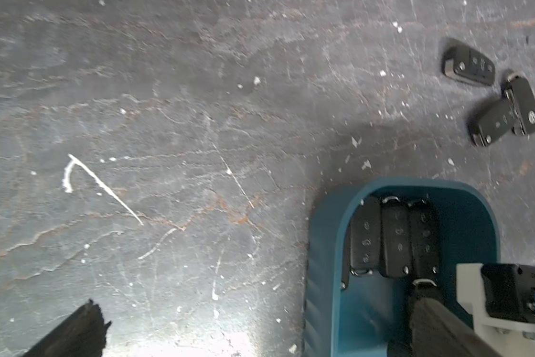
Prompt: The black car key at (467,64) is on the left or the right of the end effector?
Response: Right.

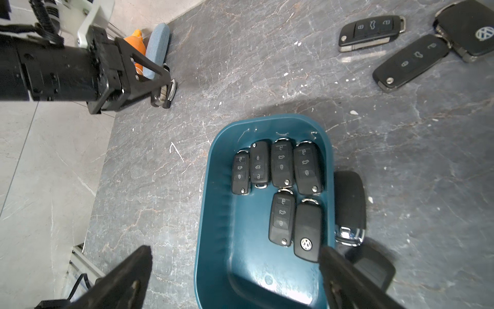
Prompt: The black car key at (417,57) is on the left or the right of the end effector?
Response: Right.

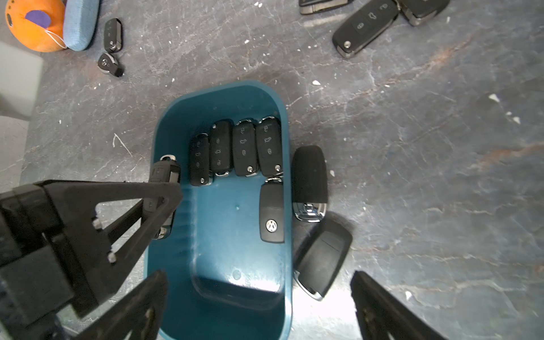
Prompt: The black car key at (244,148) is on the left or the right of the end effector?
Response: Left.

